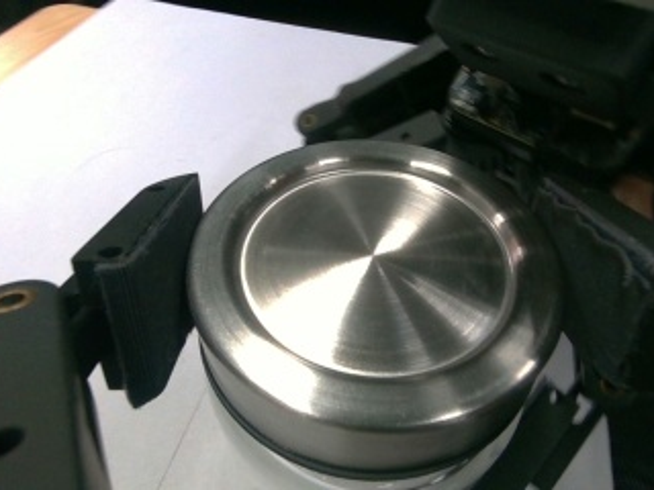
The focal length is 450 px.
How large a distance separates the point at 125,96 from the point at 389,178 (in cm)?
36.3

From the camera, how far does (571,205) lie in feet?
0.289

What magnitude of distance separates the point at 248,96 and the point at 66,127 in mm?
148

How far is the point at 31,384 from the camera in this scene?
0.179 feet

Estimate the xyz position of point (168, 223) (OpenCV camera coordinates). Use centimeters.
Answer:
(-3.0, -0.4, 8.6)

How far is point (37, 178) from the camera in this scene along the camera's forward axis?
325 millimetres

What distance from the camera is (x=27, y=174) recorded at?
328 mm

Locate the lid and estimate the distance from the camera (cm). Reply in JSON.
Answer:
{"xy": [377, 272], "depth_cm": 8.4}

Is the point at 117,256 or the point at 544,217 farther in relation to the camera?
the point at 544,217

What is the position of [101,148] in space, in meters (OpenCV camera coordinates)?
(-0.174, -0.075, 0.346)

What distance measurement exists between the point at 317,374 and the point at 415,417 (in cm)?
1.7

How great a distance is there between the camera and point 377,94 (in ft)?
0.452

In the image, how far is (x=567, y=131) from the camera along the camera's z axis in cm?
10.9

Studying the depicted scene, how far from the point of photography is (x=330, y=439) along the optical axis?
0.232 feet

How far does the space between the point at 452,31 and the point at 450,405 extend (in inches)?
2.90

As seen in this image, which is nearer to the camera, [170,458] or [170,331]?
[170,331]

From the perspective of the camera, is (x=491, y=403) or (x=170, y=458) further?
(x=170, y=458)

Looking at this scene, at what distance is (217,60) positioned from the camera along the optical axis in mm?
424
